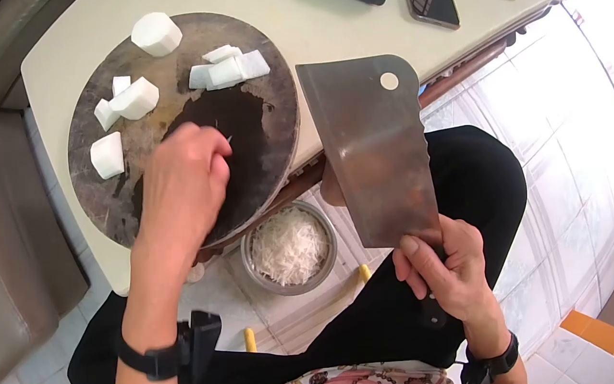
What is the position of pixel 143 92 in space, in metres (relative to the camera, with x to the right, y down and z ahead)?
(-0.175, -0.119, 0.283)

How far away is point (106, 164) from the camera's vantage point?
28.4 centimetres

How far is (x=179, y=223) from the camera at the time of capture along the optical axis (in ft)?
0.683

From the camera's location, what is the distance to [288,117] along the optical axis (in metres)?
0.299

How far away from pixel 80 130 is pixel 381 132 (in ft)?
1.217

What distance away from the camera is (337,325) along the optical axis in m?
0.418

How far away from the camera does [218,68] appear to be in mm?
295

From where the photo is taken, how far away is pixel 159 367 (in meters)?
0.197

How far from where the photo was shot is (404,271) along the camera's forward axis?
25.4 centimetres

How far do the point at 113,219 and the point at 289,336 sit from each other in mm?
652

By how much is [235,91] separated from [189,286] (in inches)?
26.39

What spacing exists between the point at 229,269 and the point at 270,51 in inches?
25.03

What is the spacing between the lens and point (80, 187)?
0.302 m

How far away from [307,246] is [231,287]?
25.5 cm

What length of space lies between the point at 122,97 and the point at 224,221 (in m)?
0.190

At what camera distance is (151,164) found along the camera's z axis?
21.3 centimetres

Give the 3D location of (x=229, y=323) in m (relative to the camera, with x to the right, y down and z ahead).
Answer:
(-0.217, 0.380, 0.776)

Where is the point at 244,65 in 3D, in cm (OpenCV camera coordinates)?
(-6.1, -13.9, 29.7)
